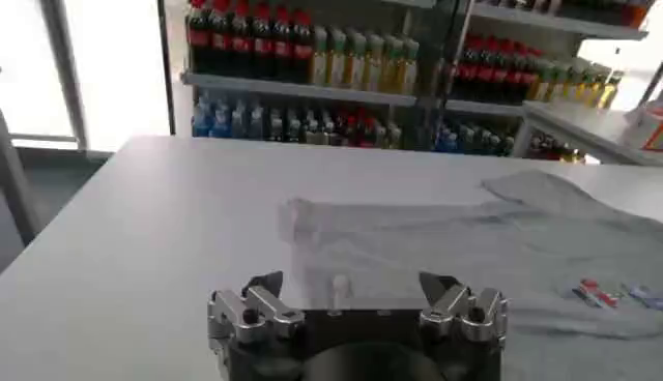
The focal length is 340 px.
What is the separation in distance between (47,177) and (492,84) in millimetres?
2269

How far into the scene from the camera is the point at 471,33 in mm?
1609

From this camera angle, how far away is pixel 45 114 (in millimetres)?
1789

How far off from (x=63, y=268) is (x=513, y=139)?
171.1 cm

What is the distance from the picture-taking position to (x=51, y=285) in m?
0.285

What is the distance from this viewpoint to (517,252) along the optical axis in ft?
1.378

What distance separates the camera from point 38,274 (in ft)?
0.960

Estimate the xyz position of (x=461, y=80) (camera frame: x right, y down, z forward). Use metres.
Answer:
(0.535, -0.476, 1.413)

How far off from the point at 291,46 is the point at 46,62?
1.340 meters

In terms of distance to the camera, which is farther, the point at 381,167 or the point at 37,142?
the point at 37,142

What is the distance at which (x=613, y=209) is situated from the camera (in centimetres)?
56.6

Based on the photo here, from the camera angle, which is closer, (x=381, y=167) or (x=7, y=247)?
(x=381, y=167)

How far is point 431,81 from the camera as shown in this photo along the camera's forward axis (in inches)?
51.03

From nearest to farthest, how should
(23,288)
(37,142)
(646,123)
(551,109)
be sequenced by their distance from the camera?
1. (23,288)
2. (646,123)
3. (551,109)
4. (37,142)

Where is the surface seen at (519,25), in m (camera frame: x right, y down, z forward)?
(0.919, -0.834, 1.665)

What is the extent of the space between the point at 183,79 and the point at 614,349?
1319mm

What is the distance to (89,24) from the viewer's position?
160.5cm

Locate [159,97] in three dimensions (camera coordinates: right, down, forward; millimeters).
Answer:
(-925, -518, 1812)

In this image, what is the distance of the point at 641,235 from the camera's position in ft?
1.644

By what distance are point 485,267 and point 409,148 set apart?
1.130m

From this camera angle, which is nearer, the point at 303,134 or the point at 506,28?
the point at 303,134

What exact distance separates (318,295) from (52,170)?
221.5 centimetres

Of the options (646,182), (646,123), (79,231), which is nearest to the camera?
(79,231)
